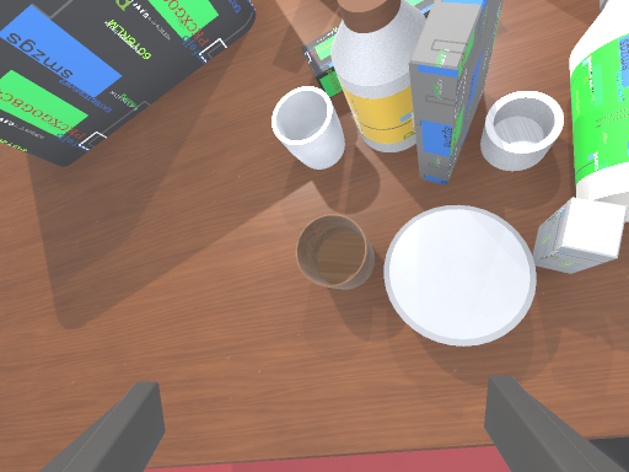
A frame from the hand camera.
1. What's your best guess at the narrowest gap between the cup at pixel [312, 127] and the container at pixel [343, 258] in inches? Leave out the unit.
2.0
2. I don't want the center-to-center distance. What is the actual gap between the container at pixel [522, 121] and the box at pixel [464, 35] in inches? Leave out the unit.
0.4
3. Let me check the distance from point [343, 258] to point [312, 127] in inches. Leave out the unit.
4.5
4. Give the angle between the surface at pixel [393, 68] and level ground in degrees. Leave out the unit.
58
